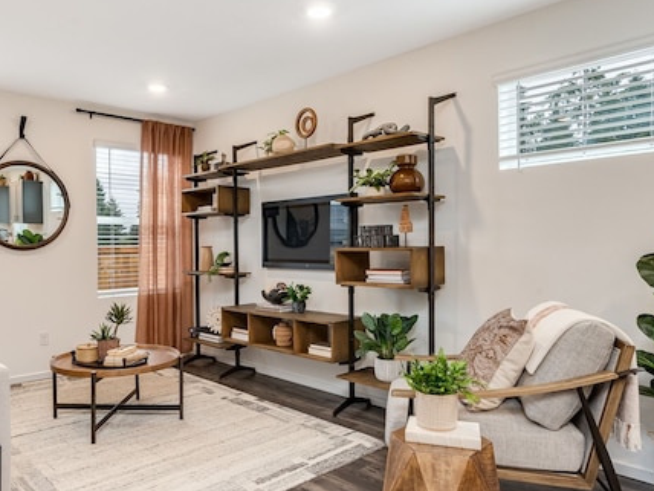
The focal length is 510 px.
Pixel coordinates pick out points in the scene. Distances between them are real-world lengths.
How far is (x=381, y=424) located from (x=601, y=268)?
167cm

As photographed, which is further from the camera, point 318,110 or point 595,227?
point 318,110

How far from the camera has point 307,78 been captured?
4279 mm

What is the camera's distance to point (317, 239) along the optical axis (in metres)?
4.33

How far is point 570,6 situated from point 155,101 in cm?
350

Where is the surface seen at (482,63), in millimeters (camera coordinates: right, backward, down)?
(980, -3390, -1161)

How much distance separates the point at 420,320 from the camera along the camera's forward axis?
369 cm

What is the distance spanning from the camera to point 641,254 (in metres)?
2.81

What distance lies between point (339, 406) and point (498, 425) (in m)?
1.69

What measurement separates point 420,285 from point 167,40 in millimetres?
2353

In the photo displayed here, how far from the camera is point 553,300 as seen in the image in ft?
10.1

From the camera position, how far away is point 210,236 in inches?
213

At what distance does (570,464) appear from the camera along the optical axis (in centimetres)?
222

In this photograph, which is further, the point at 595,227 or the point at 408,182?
the point at 408,182

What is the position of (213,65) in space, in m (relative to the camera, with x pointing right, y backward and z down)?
(-0.88, -3.87, -1.38)

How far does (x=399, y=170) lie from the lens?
3.54m

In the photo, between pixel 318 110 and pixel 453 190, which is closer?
pixel 453 190

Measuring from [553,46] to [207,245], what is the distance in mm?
3662

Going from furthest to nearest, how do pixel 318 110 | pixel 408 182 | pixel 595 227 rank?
pixel 318 110 > pixel 408 182 > pixel 595 227

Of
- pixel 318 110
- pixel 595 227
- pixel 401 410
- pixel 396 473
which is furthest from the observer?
pixel 318 110

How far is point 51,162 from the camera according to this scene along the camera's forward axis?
456cm

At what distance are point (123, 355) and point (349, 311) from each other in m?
1.69

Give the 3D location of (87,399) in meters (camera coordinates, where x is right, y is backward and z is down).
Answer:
(-1.84, -3.79, 1.19)
